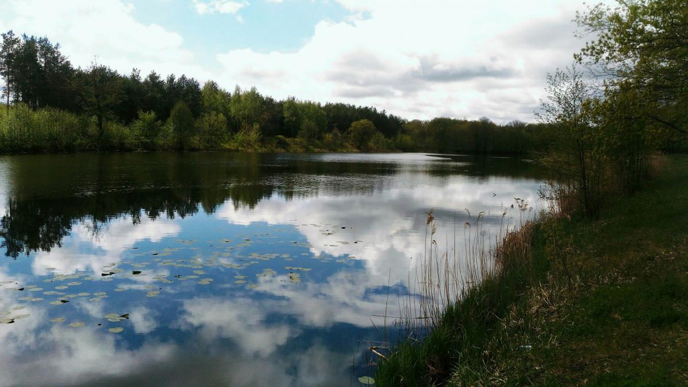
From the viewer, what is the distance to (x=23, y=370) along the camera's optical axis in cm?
624

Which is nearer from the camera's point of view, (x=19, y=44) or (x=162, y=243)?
(x=162, y=243)

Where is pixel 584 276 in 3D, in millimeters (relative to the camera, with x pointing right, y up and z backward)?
(5512, -1905, -9281)

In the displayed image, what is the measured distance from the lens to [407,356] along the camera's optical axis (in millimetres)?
6320

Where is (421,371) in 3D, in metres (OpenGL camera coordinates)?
(1.20, -2.78, -6.33)

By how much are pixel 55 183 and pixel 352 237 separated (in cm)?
2253

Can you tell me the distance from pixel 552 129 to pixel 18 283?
20.9 m

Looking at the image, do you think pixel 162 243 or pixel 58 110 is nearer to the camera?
pixel 162 243

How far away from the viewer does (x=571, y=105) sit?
17.3 metres

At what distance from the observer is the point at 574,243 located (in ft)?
41.0

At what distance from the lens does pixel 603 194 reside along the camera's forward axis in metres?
18.4

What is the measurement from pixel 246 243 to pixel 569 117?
14181 mm

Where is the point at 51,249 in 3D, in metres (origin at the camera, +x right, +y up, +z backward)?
(-9.06, -1.74, -12.56)

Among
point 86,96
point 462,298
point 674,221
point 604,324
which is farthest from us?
point 86,96

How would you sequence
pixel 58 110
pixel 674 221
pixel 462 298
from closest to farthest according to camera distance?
1. pixel 462 298
2. pixel 674 221
3. pixel 58 110

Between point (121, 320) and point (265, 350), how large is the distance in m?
3.07

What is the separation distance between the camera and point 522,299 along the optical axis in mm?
8625

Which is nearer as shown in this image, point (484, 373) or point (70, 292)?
point (484, 373)

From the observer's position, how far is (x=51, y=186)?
25.4 m

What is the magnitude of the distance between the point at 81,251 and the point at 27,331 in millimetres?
5590

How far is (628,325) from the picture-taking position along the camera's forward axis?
6.77 meters

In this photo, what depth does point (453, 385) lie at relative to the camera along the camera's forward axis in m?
5.77

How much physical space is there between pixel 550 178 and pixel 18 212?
26550mm
